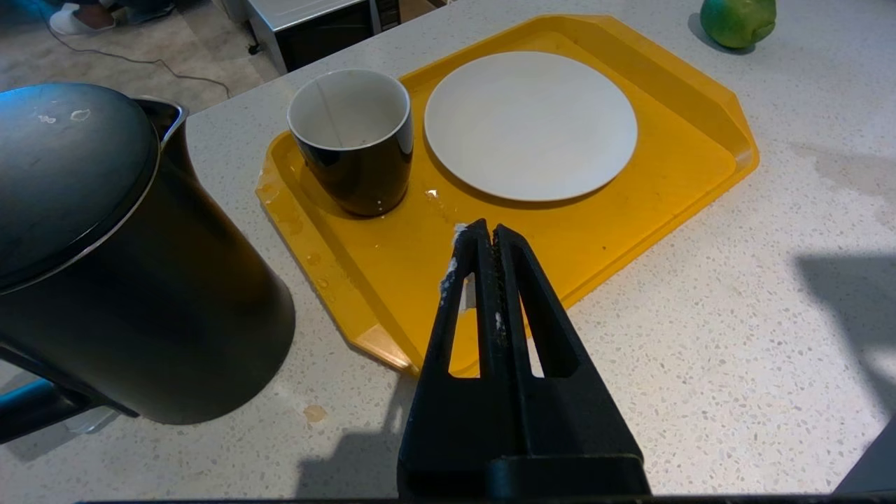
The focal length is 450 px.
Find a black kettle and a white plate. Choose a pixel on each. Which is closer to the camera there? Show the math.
Black kettle: at (118, 259), depth ≈ 19.2 cm
White plate: at (530, 124), depth ≈ 45.3 cm
Comparison: 19.2 < 45.3
Closer to the camera: black kettle
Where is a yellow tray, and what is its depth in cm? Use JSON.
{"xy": [630, 232], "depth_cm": 39.3}
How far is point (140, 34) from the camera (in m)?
2.014
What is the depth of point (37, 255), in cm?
17.0
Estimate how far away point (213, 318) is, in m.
0.259
